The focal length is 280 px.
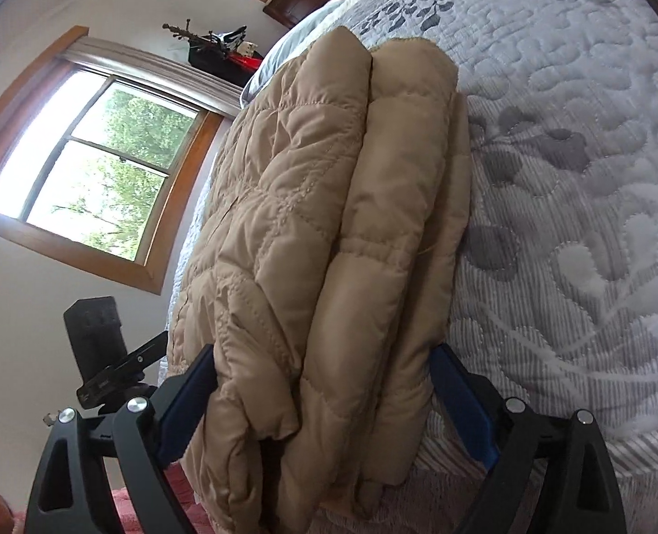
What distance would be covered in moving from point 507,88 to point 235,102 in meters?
2.225

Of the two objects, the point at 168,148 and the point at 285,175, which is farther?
the point at 168,148

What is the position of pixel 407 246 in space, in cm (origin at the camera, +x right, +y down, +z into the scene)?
(2.6, -0.7, 9.1)

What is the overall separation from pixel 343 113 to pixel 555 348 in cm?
12.0

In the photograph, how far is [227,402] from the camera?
86 mm

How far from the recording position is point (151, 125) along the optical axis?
5.413ft

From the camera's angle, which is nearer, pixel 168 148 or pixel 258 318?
pixel 258 318

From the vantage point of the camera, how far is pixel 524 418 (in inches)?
2.33

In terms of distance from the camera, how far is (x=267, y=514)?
3.43 inches

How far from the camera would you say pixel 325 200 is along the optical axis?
0.320ft

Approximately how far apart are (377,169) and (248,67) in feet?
8.417

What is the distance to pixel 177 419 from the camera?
2.79 inches

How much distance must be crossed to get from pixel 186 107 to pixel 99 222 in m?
1.172

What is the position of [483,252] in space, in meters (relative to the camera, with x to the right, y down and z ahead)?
(0.066, -0.007, 0.109)

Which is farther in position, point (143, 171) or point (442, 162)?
point (143, 171)

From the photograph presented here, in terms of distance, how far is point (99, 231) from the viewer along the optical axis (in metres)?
1.297

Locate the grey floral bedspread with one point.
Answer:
[592,211]

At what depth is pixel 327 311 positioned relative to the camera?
0.094 metres
